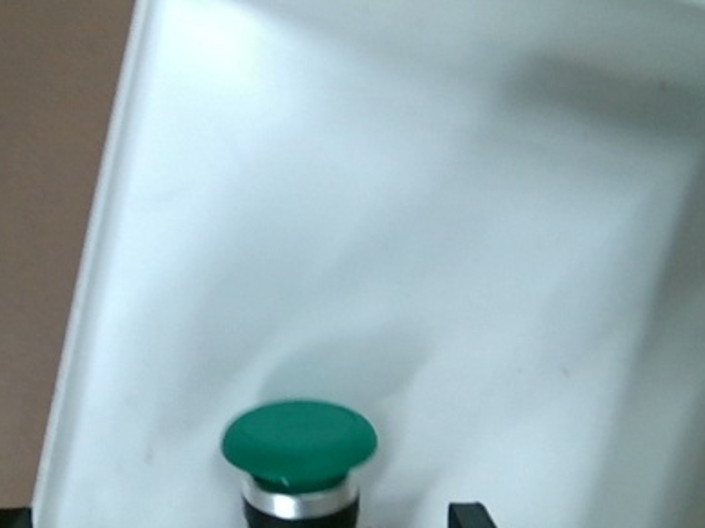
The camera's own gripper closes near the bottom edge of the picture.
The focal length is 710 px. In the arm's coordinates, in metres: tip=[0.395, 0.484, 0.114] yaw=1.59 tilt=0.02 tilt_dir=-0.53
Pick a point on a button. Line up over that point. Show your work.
Button: pixel (302, 452)
Where the gripper would land: (244, 495)
Error right in the picture ≈ 0.014 m
Error up in the picture ≈ 0.012 m
Picture right, in the arm's axes = (cos(yaw), sin(yaw)) = (cos(1.59), sin(1.59)) = (-0.019, 1.000)
Picture up, in the arm's axes = (-sin(yaw), cos(yaw)) = (-1.000, -0.019)
Move = error right × picture right + error up × picture up = 0.014 × (-0.019, 1.000) + 0.012 × (-1.000, -0.019) = (-0.012, 0.014) m
New position = tip + move = (0.395, 0.484) + (-0.012, 0.014) = (0.383, 0.498) m
Length of the move = √((-0.012)² + 0.014²) = 0.018 m
Lined up before moving (within 0.02 m)? 0.018 < 0.02, so yes
